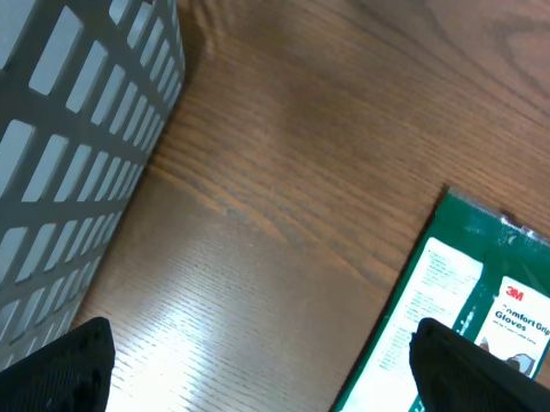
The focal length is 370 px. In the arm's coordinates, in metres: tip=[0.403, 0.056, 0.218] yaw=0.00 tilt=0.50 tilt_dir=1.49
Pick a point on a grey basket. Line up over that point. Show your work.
Grey basket: at (38, 80)
Spot straight below the gripper: (249, 256)
Offset right in the picture ≈ -0.065 m
Offset up in the picture ≈ 0.071 m
Picture right, in the arm's axes = (cos(yaw), sin(yaw)) = (cos(0.00), sin(0.00)) = (1.000, 0.000)
Picture up, in the arm's axes = (-sin(yaw), cos(yaw)) = (0.000, 1.000)
Move = offset right × picture right + offset up × picture up = -0.065 × (1.000, 0.000) + 0.071 × (0.000, 1.000) = (-0.065, 0.071) m
New position = tip + move = (0.403, 0.056) + (-0.065, 0.071) = (0.338, 0.127) m
Length of the move = √((-0.065)² + 0.071²) = 0.096 m
Lined up already (within 0.02 m)? 0.096 ≥ 0.02, so no
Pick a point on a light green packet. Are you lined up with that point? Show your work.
Light green packet: at (492, 280)
Spot straight below the gripper: (249, 256)
Offset right in the picture ≈ 0.206 m
Offset up in the picture ≈ -0.019 m
Picture right, in the arm's axes = (cos(yaw), sin(yaw)) = (cos(0.00), sin(0.00)) = (1.000, 0.000)
Picture up, in the arm's axes = (-sin(yaw), cos(yaw)) = (0.000, 1.000)
Move = offset right × picture right + offset up × picture up = 0.206 × (1.000, 0.000) + (-0.019) × (0.000, 1.000) = (0.206, -0.019) m
New position = tip + move = (0.403, 0.056) + (0.206, -0.019) = (0.609, 0.037) m
Length of the move = √(0.206² + (-0.019)²) = 0.207 m
Lined up (within 0.02 m)? 0.207 ≥ 0.02, so no
